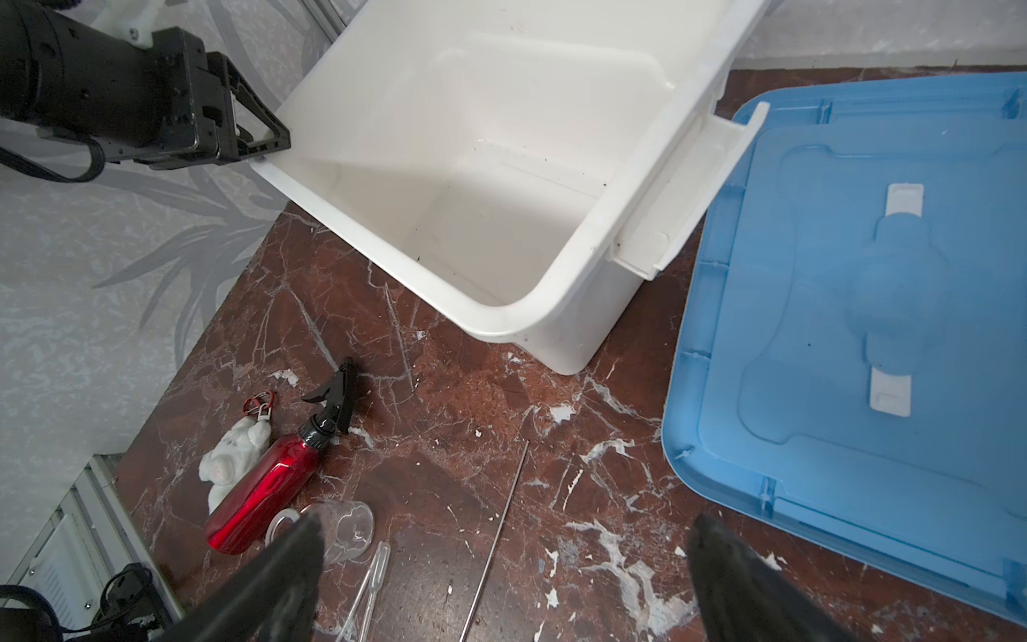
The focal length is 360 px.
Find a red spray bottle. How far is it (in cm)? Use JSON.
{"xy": [269, 487], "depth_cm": 34.6}
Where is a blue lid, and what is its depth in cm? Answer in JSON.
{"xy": [847, 415], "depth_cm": 23.3}
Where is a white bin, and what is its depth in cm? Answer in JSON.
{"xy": [515, 152], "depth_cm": 42.6}
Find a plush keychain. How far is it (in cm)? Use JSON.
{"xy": [226, 464], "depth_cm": 36.5}
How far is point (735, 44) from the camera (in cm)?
17.1
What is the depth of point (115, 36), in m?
0.224
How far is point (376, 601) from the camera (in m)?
0.306
